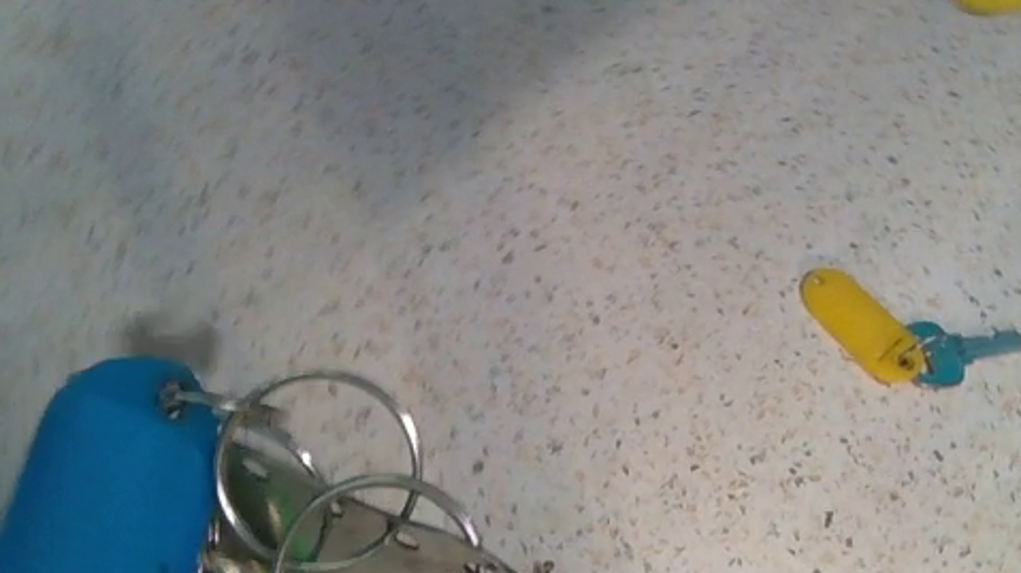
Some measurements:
If a marble started at the blue key @ [947, 350] and rolled straight toward the right edge of the photo, would it cross the photo's centre line?
A. no B. yes
=> A
After spinning the image half a turn, is the yellow-headed key @ [877, 339] on the right-hand side?
A. no B. yes
=> A
Suppose a robot drags the blue key @ [947, 350] a little to the right. Relative to the image, is that toward the centre or away from the centre?
A. away from the centre B. toward the centre
=> A
